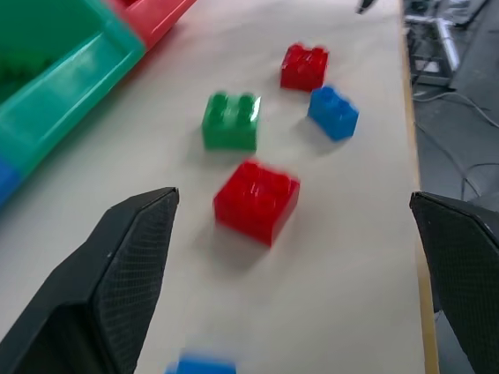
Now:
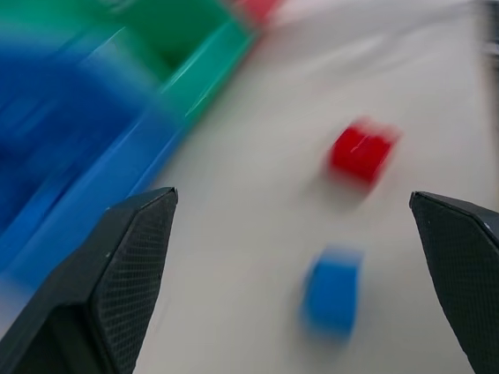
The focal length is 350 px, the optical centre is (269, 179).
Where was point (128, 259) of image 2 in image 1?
on the gripper
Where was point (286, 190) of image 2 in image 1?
hidden
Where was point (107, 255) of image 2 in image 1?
on the gripper
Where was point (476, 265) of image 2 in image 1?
on the gripper
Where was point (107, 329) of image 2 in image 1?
on the gripper
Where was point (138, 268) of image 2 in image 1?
on the gripper
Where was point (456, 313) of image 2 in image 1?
on the gripper
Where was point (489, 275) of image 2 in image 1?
on the gripper
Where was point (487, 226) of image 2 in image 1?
on the gripper
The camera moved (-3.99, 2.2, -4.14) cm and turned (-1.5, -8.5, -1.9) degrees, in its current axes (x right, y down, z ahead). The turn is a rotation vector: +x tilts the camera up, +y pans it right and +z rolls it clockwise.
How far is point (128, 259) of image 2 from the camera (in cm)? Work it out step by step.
Match in image 1: it moves with the camera, so can't triangulate
Depth ≈ 6.8 cm
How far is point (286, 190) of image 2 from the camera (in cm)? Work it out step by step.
Match in image 1: hidden, so can't triangulate
Depth ≈ 22.1 cm
